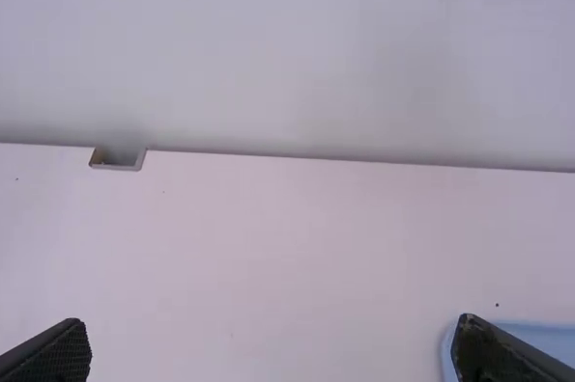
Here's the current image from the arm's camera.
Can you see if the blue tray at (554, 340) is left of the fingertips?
No

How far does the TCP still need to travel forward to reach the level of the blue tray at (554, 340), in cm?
17.7

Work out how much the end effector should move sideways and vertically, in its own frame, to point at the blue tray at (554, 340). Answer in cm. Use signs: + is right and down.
25.4, 18.6

